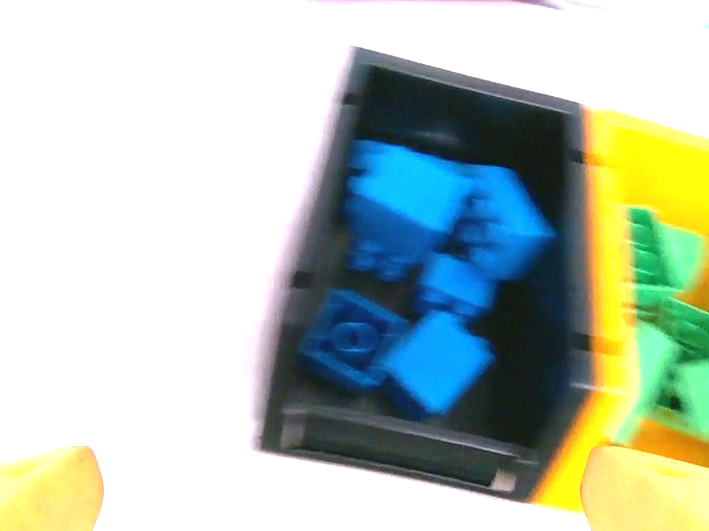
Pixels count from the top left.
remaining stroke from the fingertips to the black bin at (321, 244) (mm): 102
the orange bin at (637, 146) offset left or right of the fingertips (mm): 146 to the right
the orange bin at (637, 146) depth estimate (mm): 231
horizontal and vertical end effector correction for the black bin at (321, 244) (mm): 7 to the left and 10 up
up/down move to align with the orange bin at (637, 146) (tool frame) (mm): 36 up
